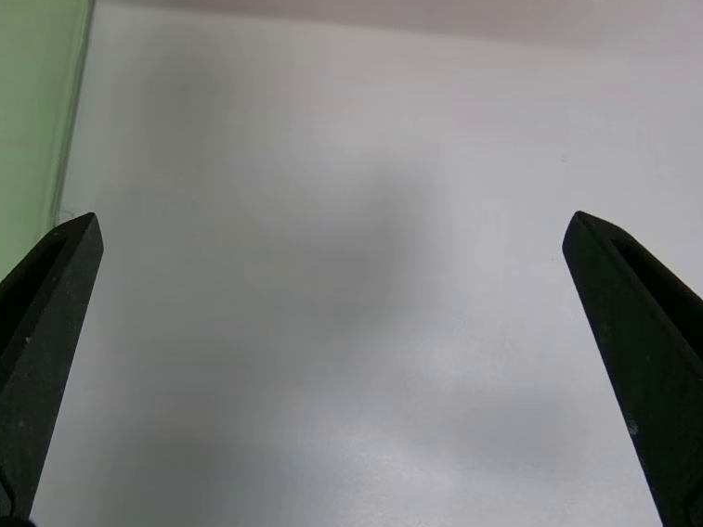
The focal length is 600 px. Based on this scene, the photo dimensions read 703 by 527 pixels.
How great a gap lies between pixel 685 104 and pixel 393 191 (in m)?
0.118

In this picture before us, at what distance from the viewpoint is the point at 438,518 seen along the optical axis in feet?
0.714

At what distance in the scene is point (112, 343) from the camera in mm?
214

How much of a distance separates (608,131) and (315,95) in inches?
4.46

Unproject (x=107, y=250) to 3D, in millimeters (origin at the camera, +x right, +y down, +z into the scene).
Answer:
(-92, -5, 218)

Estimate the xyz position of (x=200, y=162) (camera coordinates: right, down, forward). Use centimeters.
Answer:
(-5.8, -3.9, 22.6)

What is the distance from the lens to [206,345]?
21.8cm

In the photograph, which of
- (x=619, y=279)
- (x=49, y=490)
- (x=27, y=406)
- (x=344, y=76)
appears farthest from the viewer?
(x=344, y=76)

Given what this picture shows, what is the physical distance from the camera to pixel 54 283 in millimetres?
89

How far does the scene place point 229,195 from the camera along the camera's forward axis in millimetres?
226

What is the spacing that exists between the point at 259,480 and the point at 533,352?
0.109 metres

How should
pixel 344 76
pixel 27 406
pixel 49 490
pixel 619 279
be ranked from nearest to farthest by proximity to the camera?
pixel 27 406, pixel 619 279, pixel 49 490, pixel 344 76

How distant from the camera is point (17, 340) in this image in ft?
0.255

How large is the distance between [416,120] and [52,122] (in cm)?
14.1

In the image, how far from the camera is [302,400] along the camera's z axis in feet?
0.717

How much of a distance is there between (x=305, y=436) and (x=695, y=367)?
0.154 meters

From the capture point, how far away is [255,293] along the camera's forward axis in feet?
0.728

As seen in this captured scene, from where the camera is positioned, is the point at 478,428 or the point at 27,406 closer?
the point at 27,406

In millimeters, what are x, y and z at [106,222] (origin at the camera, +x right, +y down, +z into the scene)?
(-93, -16, 220)

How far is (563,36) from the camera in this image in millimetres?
246

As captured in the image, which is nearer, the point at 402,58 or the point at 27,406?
the point at 27,406

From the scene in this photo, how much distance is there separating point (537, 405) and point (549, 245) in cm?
5.9

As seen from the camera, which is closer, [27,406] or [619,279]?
[27,406]
